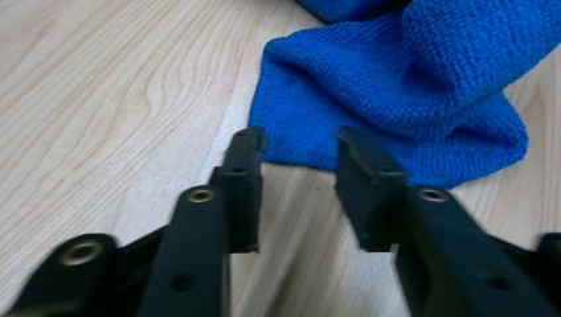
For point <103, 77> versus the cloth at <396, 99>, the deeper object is point <103, 77>.
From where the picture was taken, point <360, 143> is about nine centimetres away.
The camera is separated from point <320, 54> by twelve centimetres.
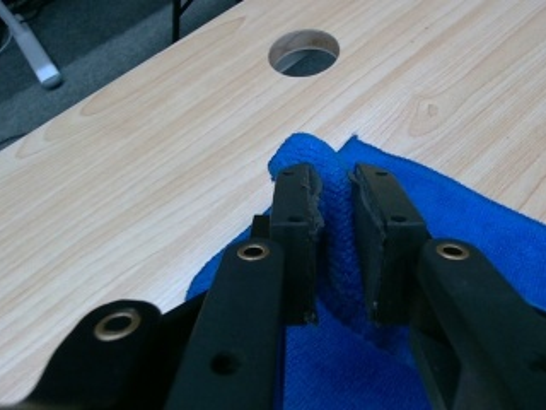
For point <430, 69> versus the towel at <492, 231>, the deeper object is point <430, 69>.
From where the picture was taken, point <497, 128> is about twenty centimetres away.
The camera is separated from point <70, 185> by twenty-three centimetres.
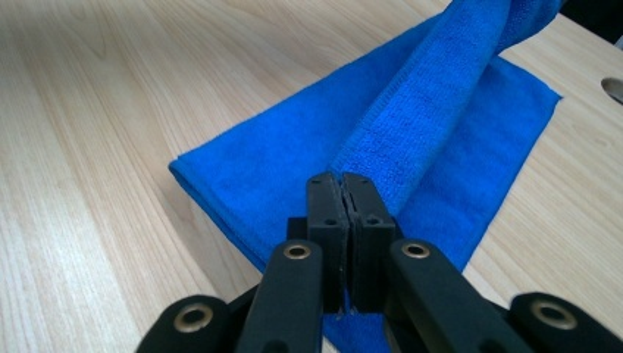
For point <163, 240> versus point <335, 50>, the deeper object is point <335, 50>.
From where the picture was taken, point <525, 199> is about twenty-one centimetres away.
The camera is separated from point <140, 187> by seventeen centimetres.
